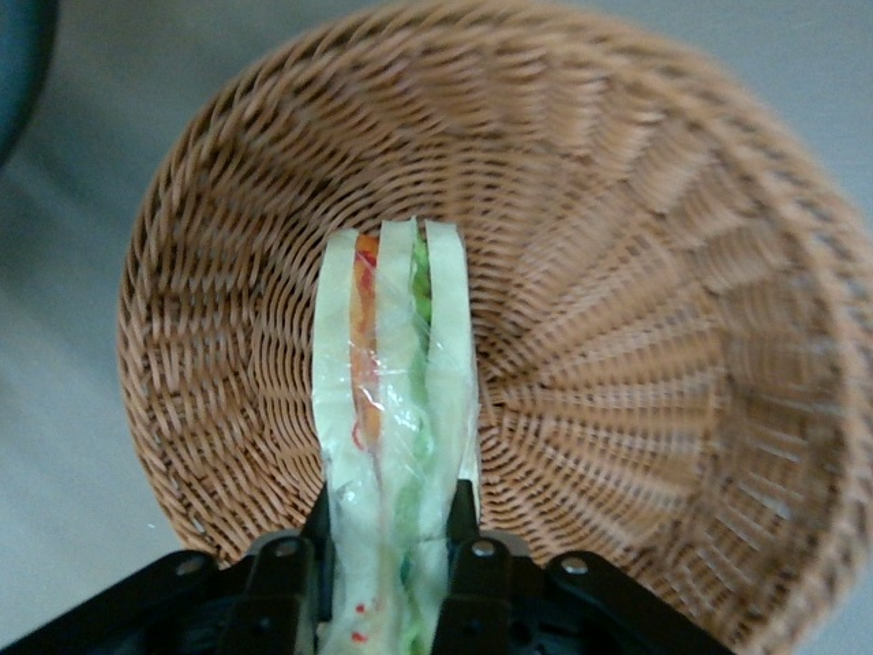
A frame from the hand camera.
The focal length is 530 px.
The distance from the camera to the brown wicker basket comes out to 20.7 cm.
